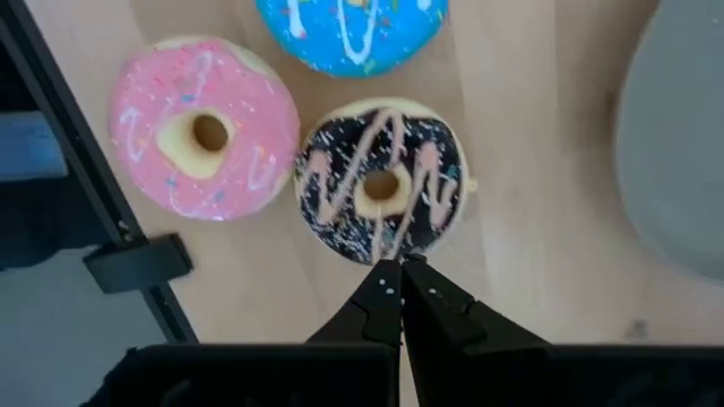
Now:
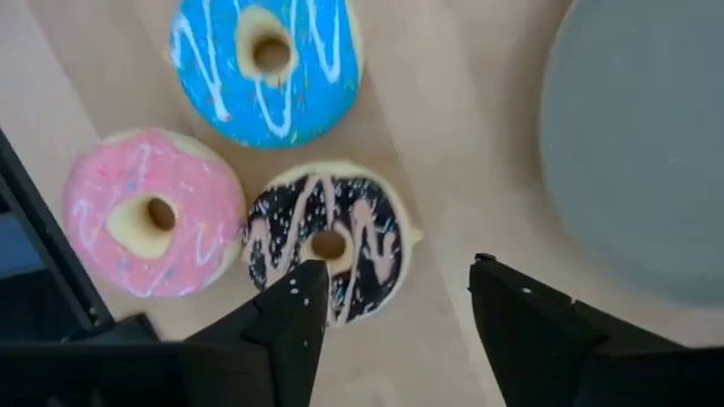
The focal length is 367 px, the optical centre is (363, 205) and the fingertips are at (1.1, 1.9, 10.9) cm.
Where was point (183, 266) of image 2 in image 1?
[235, 189]
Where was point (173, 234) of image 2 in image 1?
[226, 155]
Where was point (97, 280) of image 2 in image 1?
[132, 195]
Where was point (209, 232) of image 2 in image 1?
[265, 157]
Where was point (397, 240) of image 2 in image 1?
[458, 188]
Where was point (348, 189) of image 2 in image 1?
[419, 129]
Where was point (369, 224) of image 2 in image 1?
[433, 168]
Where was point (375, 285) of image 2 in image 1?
[427, 230]
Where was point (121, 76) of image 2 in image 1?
out of view
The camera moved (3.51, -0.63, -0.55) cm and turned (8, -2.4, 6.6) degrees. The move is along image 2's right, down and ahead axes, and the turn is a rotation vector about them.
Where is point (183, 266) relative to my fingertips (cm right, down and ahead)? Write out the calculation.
Match in image 1: (235, 189)
Lens distortion: small
Corrected for the turn = (235, 189) rotated by (-8, 2.4, -6.6) degrees = (253, 254)
Shift in x = 253 − 183 = 70 px
Pixels from centre = 253 − 363 = -110 px
Depth = (focal length × move right − pixels from centre × move ahead) ÷ shift = (367 × 3.51 − (-110) × (-0.55)) ÷ 70 = (1288.17 − 60.5) ÷ 70 = 1227.67 ÷ 70 = 17.5 cm
Right of the camera = (x − centre x) × depth ÷ focal length = (183 − 363) × 17.5 ÷ 367 = -8.6 cm
Down from the camera = (y − centre y) × depth ÷ focal length = (266 − 205) × 17.5 ÷ 367 = 2.9 cm
Offset = (right, down, depth) − fingertips = (-8.6, 2.9, 17.5) − (1.1, 1.9, 10.9) = (-9.7, 1.0, 6.6) cm
Between the fingers? no
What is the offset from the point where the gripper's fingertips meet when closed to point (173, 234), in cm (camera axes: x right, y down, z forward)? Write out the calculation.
Match in image 1: (226, 155)
Lens distortion: small
Corrected for the turn = (226, 155) rotated by (-8, 2.4, -6.6) degrees = (242, 222)
Shift in x = 242 − 173 = 69 px
Pixels from centre = 242 − 363 = -121 px
Depth = (focal length × move right − pixels from centre × move ahead) ÷ shift = (367 × 3.51 − (-121) × (-0.55)) ÷ 69 = (1288.17 − 66.55) ÷ 69 = 1221.62 ÷ 69 = 17.7 cm
Right of the camera = (x − centre x) × depth ÷ focal length = (173 − 363) × 17.7 ÷ 367 = -9.2 cm
Down from the camera = (y − centre y) × depth ÷ focal length = (234 − 205) × 17.7 ÷ 367 = 1.4 cm
Offset = (right, down, depth) − fingertips = (-9.2, 1.4, 17.7) − (1.1, 1.9, 10.9) = (-10.3, -0.5, 6.8) cm
Between the fingers? no
